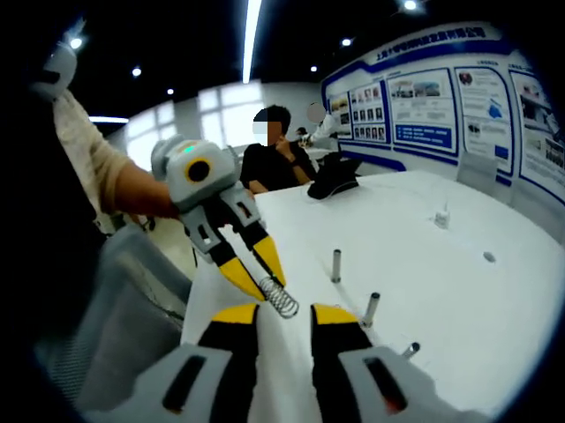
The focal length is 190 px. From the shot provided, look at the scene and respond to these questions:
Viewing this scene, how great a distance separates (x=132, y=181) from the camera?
9.45 inches

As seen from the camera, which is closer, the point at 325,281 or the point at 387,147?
the point at 325,281

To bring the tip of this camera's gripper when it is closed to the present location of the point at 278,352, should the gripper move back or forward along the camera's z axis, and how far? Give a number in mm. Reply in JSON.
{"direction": "forward", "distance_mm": 52}

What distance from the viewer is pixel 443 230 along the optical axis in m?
0.335

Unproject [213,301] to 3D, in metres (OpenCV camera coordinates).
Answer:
(-0.116, 0.135, 0.262)

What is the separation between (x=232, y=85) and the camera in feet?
11.856

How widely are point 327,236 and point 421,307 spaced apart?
0.253 m

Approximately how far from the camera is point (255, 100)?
12.754 ft

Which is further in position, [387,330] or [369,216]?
[369,216]

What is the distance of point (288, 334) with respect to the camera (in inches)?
7.93

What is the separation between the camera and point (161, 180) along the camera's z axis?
0.169 metres

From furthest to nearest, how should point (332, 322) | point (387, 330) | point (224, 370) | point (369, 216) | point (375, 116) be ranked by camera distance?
point (375, 116) → point (369, 216) → point (387, 330) → point (332, 322) → point (224, 370)

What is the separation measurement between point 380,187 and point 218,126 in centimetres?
442.1

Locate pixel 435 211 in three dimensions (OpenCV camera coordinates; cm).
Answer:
(45.1, -1.9, 42.3)

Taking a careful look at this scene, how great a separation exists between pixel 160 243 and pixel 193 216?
104.11 inches

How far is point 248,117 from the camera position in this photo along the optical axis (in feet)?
13.196

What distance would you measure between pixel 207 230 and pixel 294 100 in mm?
4899

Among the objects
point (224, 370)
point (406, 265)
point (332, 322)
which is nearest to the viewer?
point (224, 370)

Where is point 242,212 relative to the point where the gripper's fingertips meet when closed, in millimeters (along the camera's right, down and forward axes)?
(-48, -67, 61)

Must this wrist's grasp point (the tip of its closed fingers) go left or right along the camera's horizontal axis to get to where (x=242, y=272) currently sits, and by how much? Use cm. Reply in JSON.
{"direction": "left", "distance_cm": 4.1}

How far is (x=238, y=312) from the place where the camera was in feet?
0.290

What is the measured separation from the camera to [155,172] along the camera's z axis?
15.8cm

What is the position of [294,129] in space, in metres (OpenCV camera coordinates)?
(0.232, -2.261, 4.330)

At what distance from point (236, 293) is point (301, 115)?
15.832 feet

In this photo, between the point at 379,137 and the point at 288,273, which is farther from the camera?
the point at 379,137

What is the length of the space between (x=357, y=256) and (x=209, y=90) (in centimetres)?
501.4

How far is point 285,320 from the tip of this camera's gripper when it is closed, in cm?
12.4
